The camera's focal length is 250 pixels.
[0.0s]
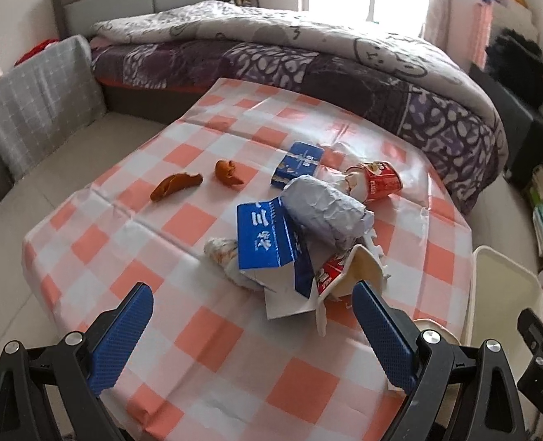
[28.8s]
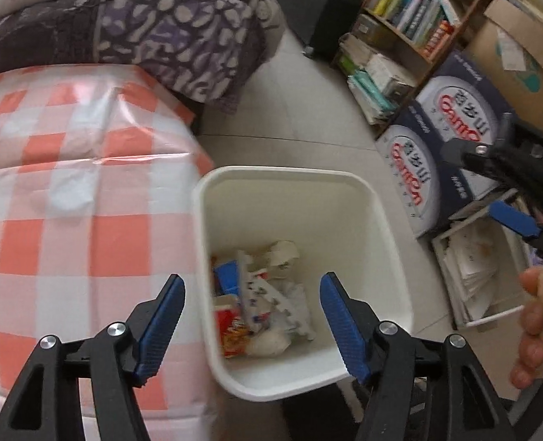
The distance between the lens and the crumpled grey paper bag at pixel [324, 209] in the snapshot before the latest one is 10.7 inches.
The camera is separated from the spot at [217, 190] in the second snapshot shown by 10.5 inches.
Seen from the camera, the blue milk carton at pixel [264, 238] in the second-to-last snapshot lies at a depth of 11.0 inches.
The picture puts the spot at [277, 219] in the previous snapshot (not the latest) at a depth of 11.7 inches.
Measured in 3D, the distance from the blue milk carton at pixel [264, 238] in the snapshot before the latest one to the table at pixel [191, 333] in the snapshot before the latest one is 5.3 inches.
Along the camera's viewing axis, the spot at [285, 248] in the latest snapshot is 17.8 inches out.
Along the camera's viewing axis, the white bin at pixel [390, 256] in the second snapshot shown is 11.4 inches out.
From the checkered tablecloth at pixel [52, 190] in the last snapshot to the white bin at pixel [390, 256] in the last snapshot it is 15.4 inches.
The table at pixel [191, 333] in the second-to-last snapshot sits 9.8 inches from the camera.
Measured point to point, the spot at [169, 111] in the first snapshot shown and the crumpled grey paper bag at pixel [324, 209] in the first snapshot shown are 37.1 inches apart.
